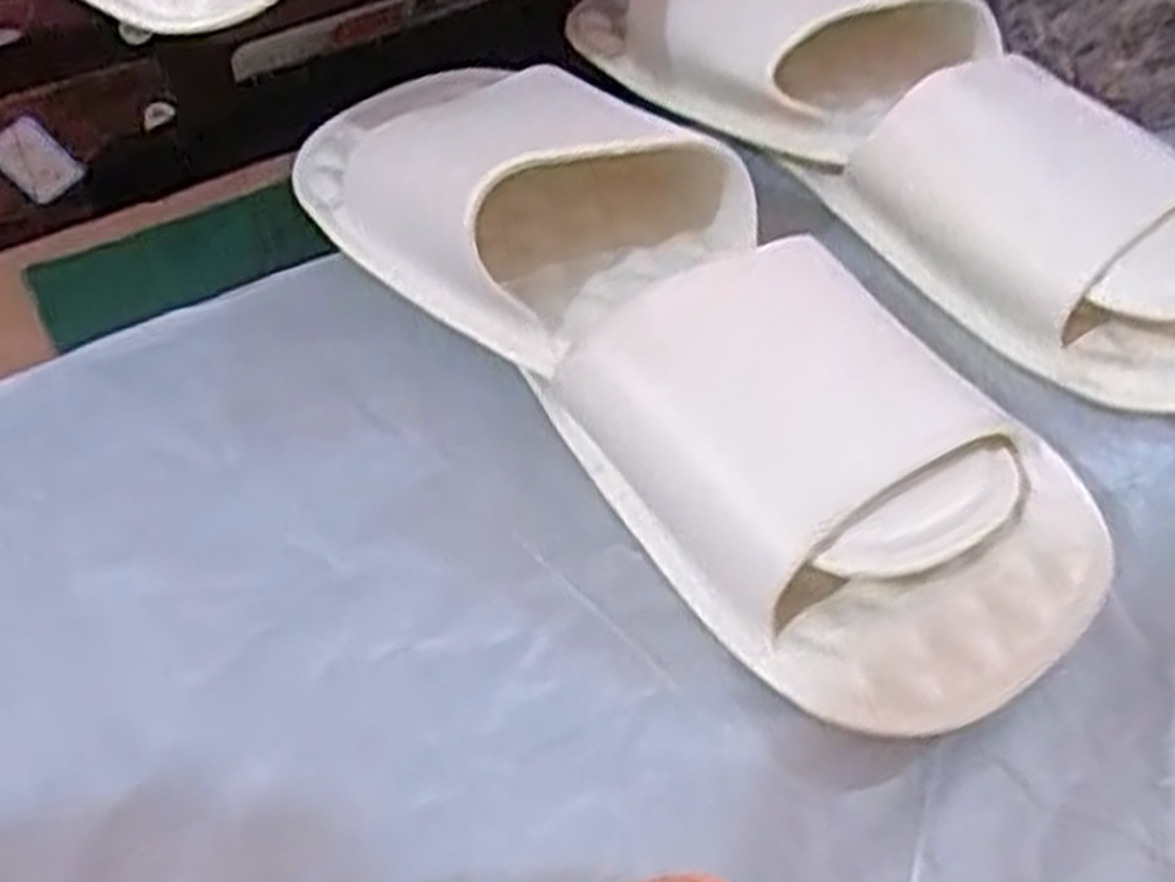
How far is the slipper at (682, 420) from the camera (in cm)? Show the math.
Edge pixels: (418, 78), (1029, 684)
True size parallel to the image plane ≈ 26.2 cm
Size in the image = √((1029 − 418)² + (684 − 78)²) = 861 px
Focal length ≈ 1290 px
Depth = focal length × true size ÷ size in the image = 1290 × 26.2 ÷ 861 = 39.3 cm
